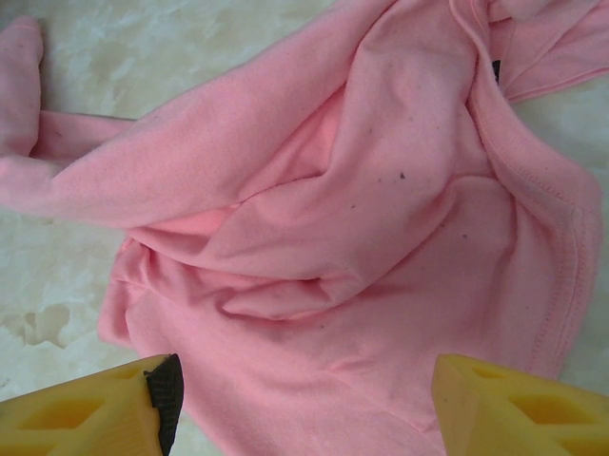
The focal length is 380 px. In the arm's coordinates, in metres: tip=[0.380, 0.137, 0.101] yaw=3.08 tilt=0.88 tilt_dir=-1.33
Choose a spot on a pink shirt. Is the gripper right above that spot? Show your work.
Pink shirt: pixel (343, 218)
Spot straight below the gripper: (369, 375)
Offset right in the picture: about -0.004 m
Offset up in the picture: about 0.069 m
Picture right, in the arm's axes = (cos(yaw), sin(yaw)) = (cos(3.08), sin(3.08)) = (-0.998, 0.062)
Picture up, in the arm's axes = (-sin(yaw), cos(yaw)) = (-0.062, -0.998)
Move = offset right * picture right + offset up * picture up = -0.004 * (-0.998, 0.062) + 0.069 * (-0.062, -0.998) = (0.000, -0.069) m
Target = tip + move = (0.380, 0.137) + (0.000, -0.069) = (0.380, 0.068) m
Distance to move = sqrt(0.000^2 + (-0.069)^2) = 0.069 m
Lined up (within 0.02 m)? 0.069 >= 0.02, so no
